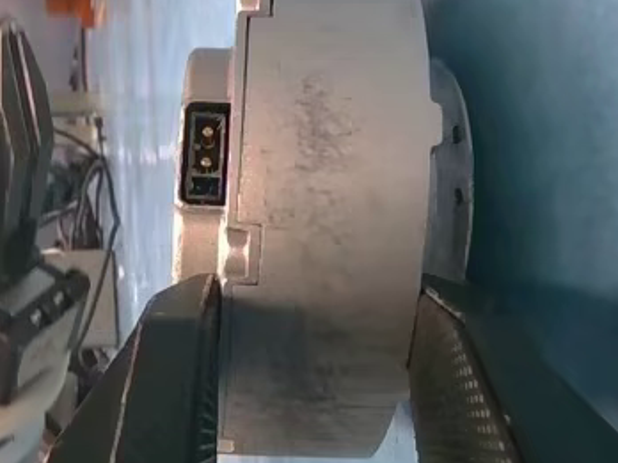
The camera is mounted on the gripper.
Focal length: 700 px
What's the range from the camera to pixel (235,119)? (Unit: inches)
3.6 in.
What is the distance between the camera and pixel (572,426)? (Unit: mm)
69 mm.
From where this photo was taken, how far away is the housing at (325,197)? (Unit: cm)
9.0 cm.
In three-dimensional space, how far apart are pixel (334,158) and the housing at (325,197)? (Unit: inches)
0.2 in.
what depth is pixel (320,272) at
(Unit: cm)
9.1 cm.
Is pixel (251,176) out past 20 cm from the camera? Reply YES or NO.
NO.
